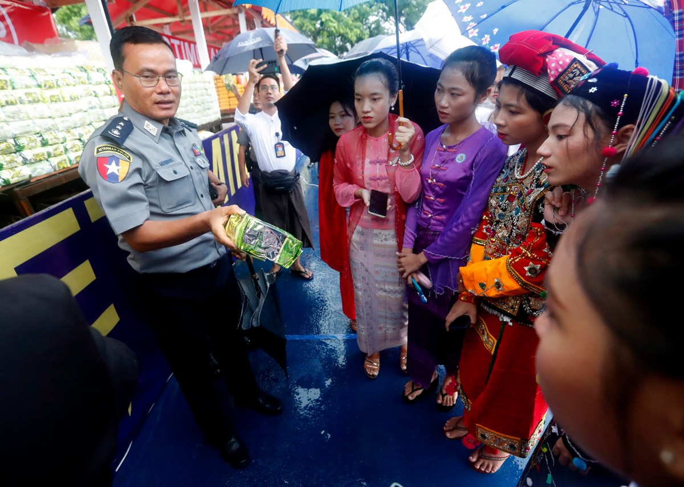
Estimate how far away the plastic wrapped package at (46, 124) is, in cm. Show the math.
Edges: (34, 125), (56, 123)
Real size ≈ 14.6 cm
Size in pixels = sqrt((56 - 34)^2 + (125 - 123)^2) = 22 px
Focal length ≈ 330 px
Depth = focal length * real size / size in pixels = 330 * 14.6 / 22 = 219.0 cm
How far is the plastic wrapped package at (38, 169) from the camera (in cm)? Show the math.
Edges: (30, 171), (51, 165)
Real size ≈ 14.9 cm
Size in pixels = sqrt((51 - 30)^2 + (171 - 165)^2) = 22 px
Depth = focal length * real size / size in pixels = 330 * 14.9 / 22 = 223.5 cm
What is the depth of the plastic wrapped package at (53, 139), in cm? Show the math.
Edges: (42, 139), (65, 135)
Real size ≈ 16.4 cm
Size in pixels = sqrt((65 - 42)^2 + (139 - 135)^2) = 23 px
Depth = focal length * real size / size in pixels = 330 * 16.4 / 23 = 235.3 cm
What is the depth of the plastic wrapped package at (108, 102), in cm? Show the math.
Edges: (99, 103), (117, 100)
Real size ≈ 15.5 cm
Size in pixels = sqrt((117 - 99)^2 + (103 - 100)^2) = 18 px
Depth = focal length * real size / size in pixels = 330 * 15.5 / 18 = 284.2 cm
